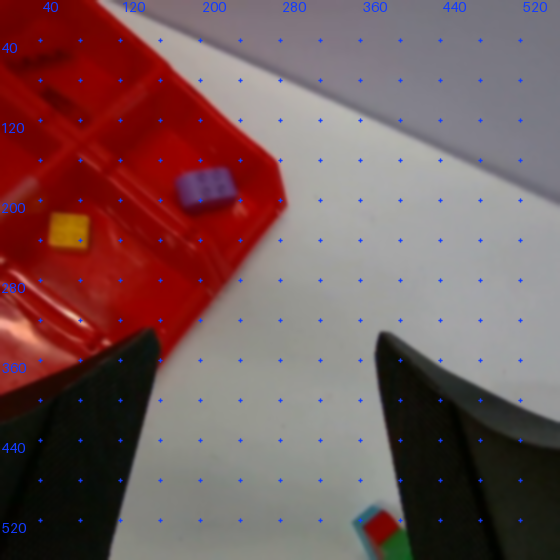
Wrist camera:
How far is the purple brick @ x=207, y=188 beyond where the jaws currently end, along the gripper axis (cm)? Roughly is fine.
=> 28
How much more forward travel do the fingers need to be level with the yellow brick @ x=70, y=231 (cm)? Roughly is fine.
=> 22
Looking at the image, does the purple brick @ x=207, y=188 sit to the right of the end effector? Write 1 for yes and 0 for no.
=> 0
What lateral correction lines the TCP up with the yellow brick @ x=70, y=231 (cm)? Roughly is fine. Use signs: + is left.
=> 19
